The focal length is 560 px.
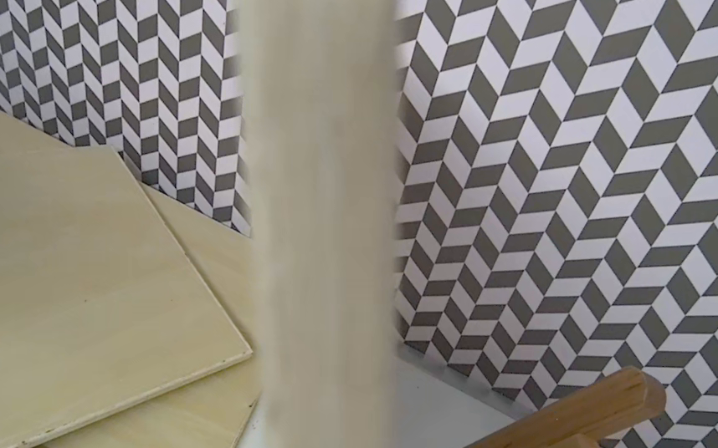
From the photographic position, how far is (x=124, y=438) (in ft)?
1.344

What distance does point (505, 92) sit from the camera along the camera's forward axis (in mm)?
453

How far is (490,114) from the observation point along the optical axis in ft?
1.519

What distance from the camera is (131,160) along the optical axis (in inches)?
24.83

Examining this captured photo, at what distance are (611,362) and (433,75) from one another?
11.52 inches

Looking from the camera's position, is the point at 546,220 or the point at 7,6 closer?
the point at 546,220

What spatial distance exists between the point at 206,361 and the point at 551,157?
321 millimetres

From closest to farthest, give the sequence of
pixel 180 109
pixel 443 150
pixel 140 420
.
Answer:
pixel 140 420 < pixel 443 150 < pixel 180 109

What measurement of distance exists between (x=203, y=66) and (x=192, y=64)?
1.3cm

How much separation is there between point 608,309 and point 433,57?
0.832 ft

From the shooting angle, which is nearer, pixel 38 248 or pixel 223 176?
pixel 38 248

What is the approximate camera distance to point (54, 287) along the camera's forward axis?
0.452 meters

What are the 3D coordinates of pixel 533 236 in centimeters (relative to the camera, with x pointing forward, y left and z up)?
(50.5, -14.4, -1.1)

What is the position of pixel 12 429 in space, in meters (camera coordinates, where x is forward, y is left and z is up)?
(0.355, 0.242, -0.134)

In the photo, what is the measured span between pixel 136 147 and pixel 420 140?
1.079ft

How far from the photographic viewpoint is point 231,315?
52.2cm

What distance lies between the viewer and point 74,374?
40.5cm

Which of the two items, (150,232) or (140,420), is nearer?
(140,420)

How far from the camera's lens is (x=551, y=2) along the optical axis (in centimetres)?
41.5

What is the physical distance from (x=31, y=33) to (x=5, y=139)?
0.115 metres

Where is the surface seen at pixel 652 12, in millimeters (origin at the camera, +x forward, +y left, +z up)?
(405, -186, 128)

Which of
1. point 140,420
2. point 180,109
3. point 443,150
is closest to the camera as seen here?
point 140,420

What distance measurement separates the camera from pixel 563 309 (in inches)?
20.91
